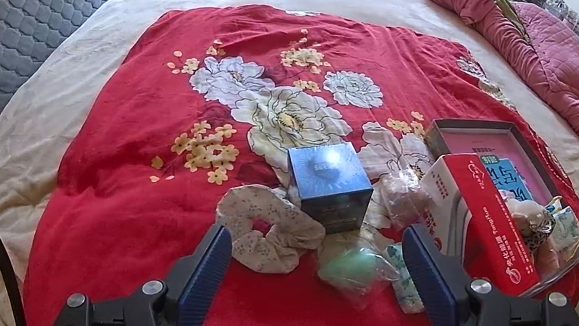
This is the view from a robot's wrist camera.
### After a horizontal flip (left swapped with right), which half of the image would the part of the red flowered cloth near [144, 153] be in, right or left?
right

### Suppose you stand behind the camera facing the same way. Which shoulder, left or right, is the red flowered cloth near [144, 153] farther from?
right

